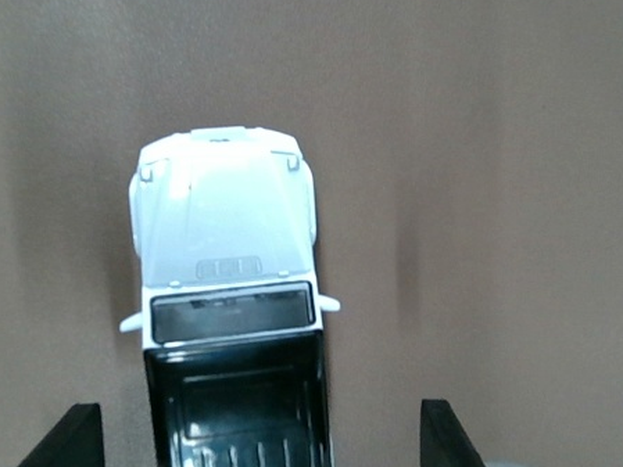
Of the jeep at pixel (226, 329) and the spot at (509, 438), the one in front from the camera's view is the jeep at pixel (226, 329).
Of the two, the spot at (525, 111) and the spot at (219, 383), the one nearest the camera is the spot at (219, 383).
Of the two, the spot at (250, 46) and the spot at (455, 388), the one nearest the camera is the spot at (250, 46).
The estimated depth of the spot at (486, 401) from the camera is 20cm.
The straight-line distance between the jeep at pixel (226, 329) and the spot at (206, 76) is 8cm.
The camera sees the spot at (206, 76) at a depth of 17cm.
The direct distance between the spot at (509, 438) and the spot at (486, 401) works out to 2cm.
